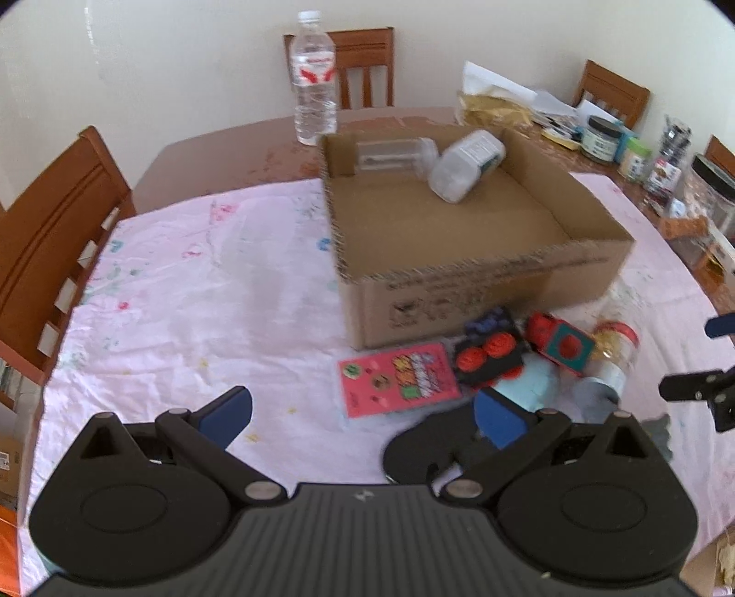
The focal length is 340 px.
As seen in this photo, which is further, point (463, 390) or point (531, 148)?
point (531, 148)

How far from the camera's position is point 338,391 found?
9.20 inches

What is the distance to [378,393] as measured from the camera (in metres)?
0.223

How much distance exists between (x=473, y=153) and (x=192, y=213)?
33.4cm

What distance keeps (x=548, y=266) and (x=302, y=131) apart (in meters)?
0.428

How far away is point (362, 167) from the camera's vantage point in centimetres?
36.2

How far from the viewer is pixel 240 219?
14.22 inches

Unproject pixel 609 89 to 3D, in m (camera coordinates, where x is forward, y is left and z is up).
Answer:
(0.911, -1.010, 0.906)

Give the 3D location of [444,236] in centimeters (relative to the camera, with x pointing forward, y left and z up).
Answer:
(31.3, -7.6, 6.9)

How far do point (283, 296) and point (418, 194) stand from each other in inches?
7.48

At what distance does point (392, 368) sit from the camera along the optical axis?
23.4 centimetres

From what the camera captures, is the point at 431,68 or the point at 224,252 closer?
the point at 224,252

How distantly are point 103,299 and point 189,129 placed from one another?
111.3cm

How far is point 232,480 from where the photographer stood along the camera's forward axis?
6.1cm

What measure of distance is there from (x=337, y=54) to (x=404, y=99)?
13.51 inches

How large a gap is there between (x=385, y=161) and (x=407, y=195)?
0.156 feet

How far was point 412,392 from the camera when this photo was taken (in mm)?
223

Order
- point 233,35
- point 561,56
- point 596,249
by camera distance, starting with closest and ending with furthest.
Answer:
point 596,249 < point 233,35 < point 561,56

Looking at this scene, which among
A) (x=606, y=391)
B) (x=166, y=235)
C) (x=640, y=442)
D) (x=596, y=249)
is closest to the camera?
(x=640, y=442)

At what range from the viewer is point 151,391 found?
0.227m

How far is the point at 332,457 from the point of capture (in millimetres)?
204

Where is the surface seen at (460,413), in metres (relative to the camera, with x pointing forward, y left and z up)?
(0.210, -0.062, -0.068)

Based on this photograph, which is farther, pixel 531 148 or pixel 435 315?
pixel 531 148
